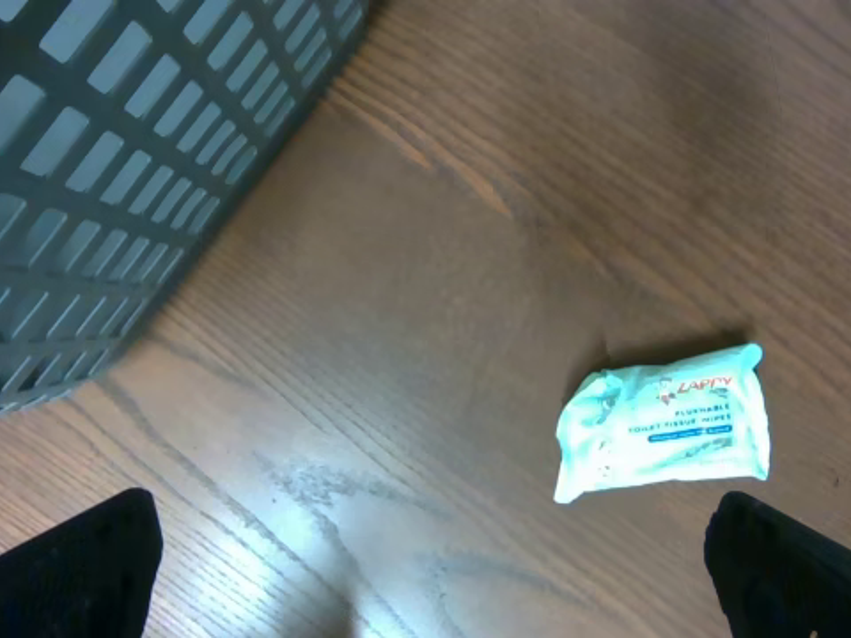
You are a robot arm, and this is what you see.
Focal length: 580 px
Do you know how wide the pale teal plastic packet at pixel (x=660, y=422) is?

6.5 cm

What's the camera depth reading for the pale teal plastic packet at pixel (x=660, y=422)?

33.7 cm

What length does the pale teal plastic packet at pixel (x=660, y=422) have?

12.0 cm

